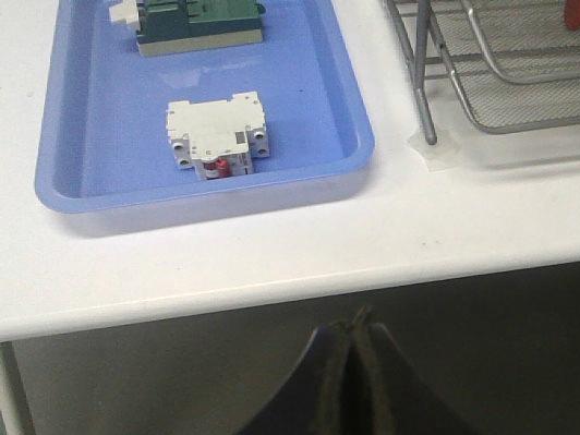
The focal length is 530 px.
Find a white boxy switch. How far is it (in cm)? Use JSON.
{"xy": [215, 134], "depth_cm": 41.6}
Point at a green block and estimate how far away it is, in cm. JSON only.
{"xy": [202, 24], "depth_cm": 50.5}
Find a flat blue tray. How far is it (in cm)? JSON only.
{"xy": [97, 120], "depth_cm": 47.1}
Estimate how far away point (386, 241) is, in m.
0.41
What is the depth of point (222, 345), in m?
1.04
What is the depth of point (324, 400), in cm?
8.2
